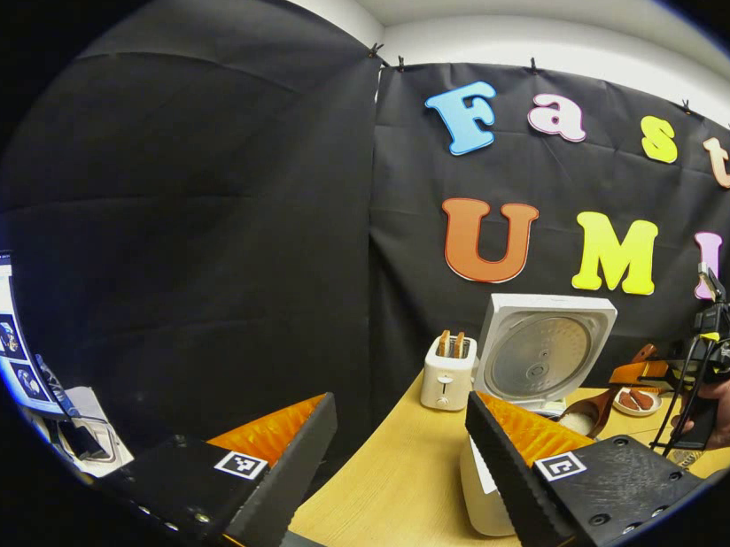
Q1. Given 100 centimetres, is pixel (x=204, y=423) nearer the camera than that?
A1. yes

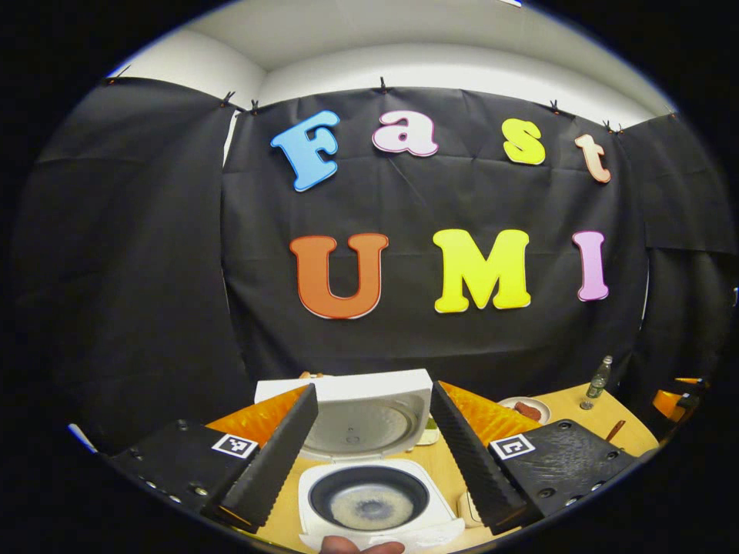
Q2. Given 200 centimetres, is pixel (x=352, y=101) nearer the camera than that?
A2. yes

